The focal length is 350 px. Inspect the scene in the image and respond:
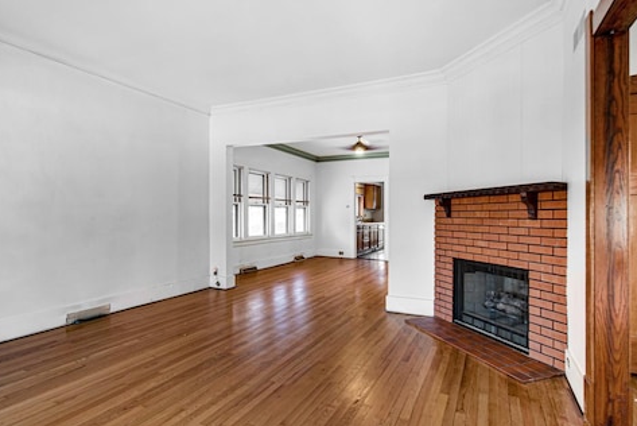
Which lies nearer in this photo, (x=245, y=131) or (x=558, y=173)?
(x=558, y=173)

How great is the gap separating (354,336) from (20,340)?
119 inches

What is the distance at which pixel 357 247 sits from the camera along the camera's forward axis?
8.93 meters

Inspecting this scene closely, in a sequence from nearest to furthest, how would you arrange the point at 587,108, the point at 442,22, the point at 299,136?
the point at 587,108 → the point at 442,22 → the point at 299,136

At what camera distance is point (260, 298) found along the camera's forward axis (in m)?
4.73

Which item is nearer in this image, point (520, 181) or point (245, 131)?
point (520, 181)

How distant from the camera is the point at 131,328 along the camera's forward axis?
3535 millimetres

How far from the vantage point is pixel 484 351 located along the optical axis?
9.12 ft

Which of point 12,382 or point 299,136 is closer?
point 12,382

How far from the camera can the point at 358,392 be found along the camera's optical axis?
7.25ft

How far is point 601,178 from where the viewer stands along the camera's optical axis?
1.77 metres

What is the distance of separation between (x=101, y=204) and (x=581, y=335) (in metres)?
4.49

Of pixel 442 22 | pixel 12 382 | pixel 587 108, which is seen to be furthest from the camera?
pixel 442 22

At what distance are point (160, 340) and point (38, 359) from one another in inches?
34.7

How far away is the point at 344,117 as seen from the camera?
175 inches

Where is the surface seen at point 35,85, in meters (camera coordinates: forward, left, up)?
(3.41, 2.67, 1.20)

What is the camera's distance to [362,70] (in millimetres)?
3899

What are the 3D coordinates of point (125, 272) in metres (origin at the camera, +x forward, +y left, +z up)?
(4.21, 2.29, -0.72)

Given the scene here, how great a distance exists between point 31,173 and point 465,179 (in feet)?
13.6

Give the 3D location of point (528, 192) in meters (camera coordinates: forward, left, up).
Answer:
(2.50, -1.51, 0.15)

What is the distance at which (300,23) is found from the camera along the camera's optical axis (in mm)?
2953

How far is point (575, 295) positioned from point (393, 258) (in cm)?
202

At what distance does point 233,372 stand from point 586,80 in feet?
9.45
